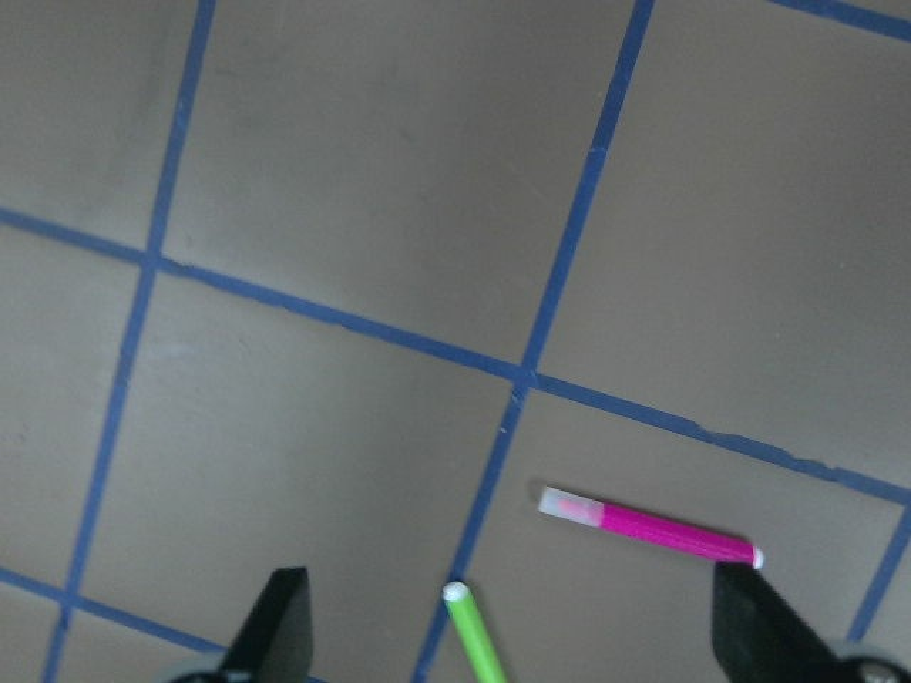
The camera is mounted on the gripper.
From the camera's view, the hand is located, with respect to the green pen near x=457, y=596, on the right.
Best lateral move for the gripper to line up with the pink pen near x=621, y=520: right.
